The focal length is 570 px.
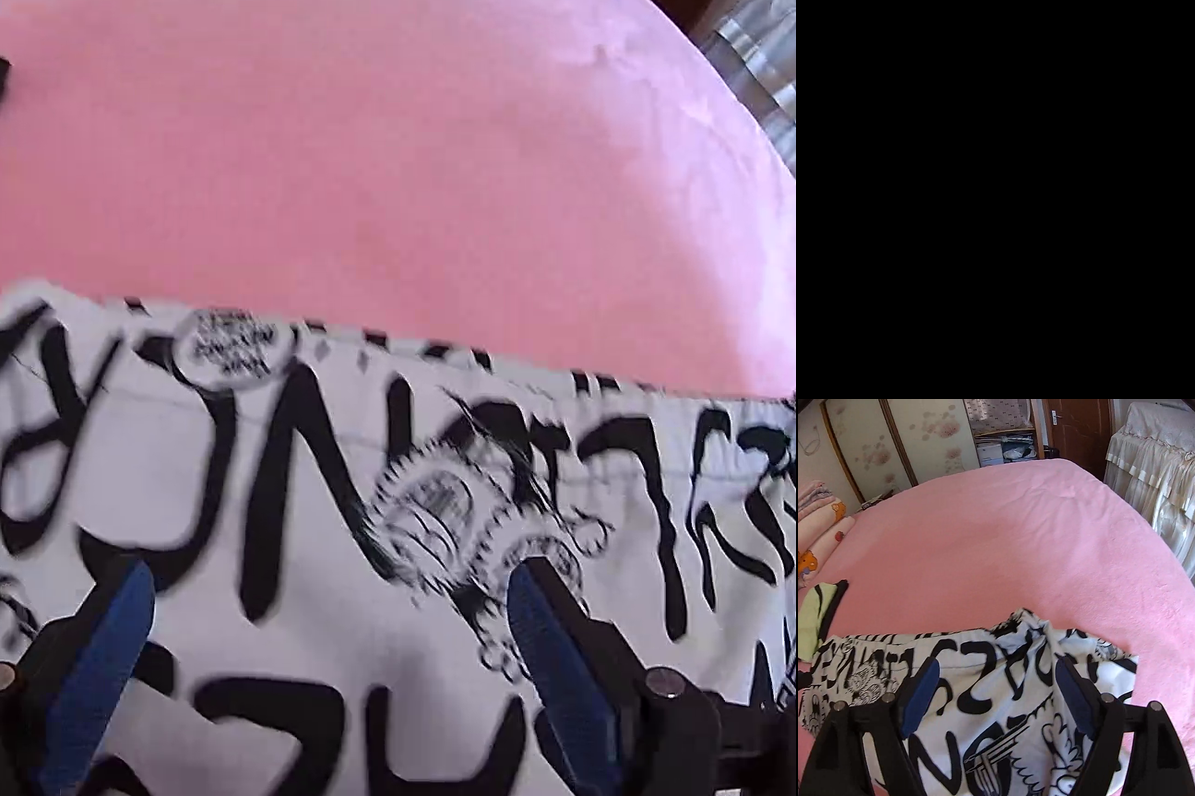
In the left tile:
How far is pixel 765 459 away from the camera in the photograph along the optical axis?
12.54 inches

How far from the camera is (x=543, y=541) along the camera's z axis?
23.5cm

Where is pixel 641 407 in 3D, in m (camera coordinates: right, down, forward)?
(0.134, 0.005, 0.293)

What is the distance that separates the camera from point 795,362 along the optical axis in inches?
18.34

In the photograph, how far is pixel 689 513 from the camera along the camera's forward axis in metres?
0.28

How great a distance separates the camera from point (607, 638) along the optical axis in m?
0.09

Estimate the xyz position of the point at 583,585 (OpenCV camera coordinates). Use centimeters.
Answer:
(8.3, 8.1, 23.2)

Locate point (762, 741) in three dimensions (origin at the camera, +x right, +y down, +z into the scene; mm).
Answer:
(59, 51, 63)

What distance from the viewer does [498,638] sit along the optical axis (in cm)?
20.7

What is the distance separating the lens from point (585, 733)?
0.249 feet

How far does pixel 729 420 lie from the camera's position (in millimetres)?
314

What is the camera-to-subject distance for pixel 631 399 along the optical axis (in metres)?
0.29
